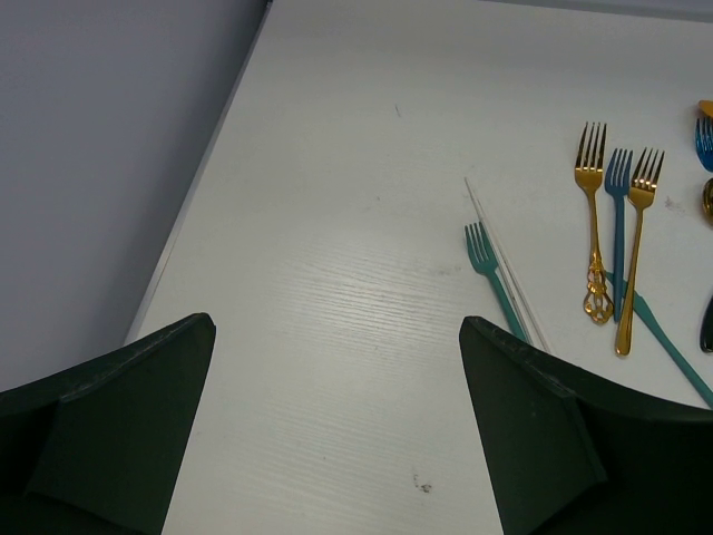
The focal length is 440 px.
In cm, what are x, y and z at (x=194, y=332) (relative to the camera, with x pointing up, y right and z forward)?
(-1.8, -4.8, 13.3)

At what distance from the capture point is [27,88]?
308 mm

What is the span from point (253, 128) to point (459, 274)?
0.921ft

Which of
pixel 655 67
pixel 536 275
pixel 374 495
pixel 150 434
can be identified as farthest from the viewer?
pixel 655 67

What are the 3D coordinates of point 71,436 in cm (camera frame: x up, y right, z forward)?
(-2.9, -4.9, 7.6)

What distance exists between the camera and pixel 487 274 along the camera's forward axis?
0.404 metres

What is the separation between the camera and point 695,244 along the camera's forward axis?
0.400 metres

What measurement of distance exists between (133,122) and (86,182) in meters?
0.080

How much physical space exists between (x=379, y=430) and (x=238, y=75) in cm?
44.0

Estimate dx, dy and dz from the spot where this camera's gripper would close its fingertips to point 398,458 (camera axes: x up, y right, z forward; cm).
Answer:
(-13.3, 4.3, 20.3)

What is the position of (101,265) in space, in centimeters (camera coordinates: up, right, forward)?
(0.8, -23.9, 41.4)

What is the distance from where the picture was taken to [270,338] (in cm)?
39.8

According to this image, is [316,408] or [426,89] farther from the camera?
[426,89]

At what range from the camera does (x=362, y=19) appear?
0.542 meters

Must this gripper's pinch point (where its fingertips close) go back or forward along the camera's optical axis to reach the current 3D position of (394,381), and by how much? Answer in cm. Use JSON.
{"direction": "forward", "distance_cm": 22.6}

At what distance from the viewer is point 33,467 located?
6.7 centimetres

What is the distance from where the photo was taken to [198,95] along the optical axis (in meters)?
0.507

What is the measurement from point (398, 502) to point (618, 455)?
1.045 ft

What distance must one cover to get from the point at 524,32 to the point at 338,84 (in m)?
0.231

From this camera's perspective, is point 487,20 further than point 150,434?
Yes

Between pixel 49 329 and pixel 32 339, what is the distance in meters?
0.016

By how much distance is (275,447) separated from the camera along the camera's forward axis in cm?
36.3

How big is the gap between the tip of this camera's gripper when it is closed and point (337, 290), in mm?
261

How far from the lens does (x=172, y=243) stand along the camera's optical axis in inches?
17.64

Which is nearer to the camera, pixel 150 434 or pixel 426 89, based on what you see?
pixel 150 434

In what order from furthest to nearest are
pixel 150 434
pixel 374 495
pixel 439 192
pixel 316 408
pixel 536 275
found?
pixel 439 192 > pixel 536 275 > pixel 316 408 > pixel 374 495 > pixel 150 434

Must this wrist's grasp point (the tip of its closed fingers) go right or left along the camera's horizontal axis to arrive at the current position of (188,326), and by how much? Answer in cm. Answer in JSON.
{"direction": "left", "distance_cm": 4.3}
